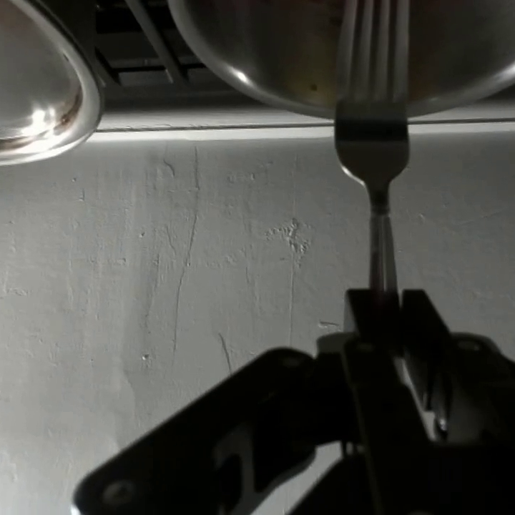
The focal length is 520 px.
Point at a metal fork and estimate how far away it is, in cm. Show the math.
Pixel: (371, 108)
Edge pixels: (336, 151), (408, 151)
Apparent span = 408 - 336 = 72 px
True span ≈ 2.4 cm
Distance from the camera = focal length * true span / apparent span = 520 * 2.4 / 72 = 17.3 cm
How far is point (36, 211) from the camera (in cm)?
48.8
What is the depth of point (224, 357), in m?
0.435
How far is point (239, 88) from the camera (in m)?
0.241
